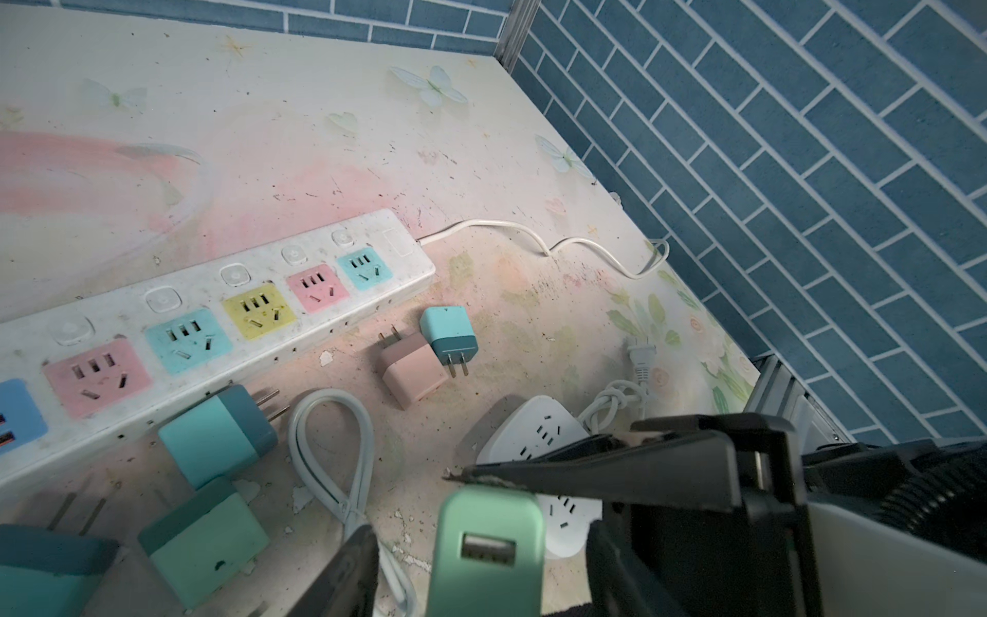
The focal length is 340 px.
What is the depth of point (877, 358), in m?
0.497
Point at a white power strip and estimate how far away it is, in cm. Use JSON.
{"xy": [131, 378], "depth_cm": 19.4}
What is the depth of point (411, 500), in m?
0.253
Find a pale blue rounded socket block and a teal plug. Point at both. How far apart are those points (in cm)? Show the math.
Pale blue rounded socket block: pixel (361, 264), depth ~ 29.2 cm
Teal plug: pixel (447, 328), depth ~ 30.2 cm
Difference across the image ~ 8.8 cm
Depth difference = 30.2 - 29.2 = 1.0 cm
Total distance = sqrt(difference across the image**2 + depth difference**2) = sqrt(8.8**2 + 1.0**2) = 8.9 cm
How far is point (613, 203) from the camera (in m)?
0.602
